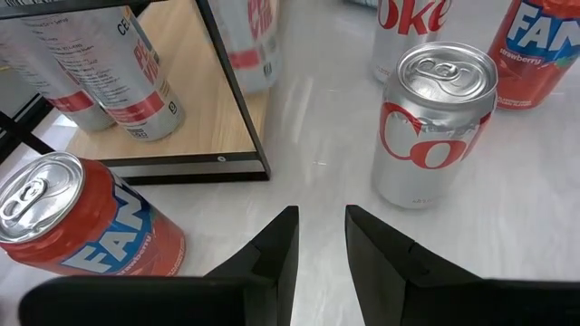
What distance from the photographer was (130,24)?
207 mm

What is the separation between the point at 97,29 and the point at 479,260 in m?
0.314

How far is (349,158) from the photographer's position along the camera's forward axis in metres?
0.288

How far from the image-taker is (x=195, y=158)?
0.262 m

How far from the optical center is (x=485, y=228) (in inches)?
9.21

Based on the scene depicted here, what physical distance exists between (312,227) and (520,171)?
19.1 centimetres

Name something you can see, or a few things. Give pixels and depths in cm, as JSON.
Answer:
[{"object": "red Fanta can", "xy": [78, 222], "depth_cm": 15.0}, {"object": "silver Coke can", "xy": [433, 122], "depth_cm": 16.1}]

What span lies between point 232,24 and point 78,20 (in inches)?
3.88

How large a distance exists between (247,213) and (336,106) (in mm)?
154

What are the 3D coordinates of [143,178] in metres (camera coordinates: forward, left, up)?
(0.303, 0.154, -0.013)

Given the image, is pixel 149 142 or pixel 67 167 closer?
pixel 67 167

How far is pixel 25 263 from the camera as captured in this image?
0.149 m

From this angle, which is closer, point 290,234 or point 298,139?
point 290,234

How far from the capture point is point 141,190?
30.1 cm

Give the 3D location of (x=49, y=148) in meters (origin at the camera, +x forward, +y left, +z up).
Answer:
(0.267, 0.224, 0.016)

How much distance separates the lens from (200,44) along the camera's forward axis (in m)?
0.353

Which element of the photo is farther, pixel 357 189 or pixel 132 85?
pixel 357 189

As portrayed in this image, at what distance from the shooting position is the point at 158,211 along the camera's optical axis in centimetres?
22.1
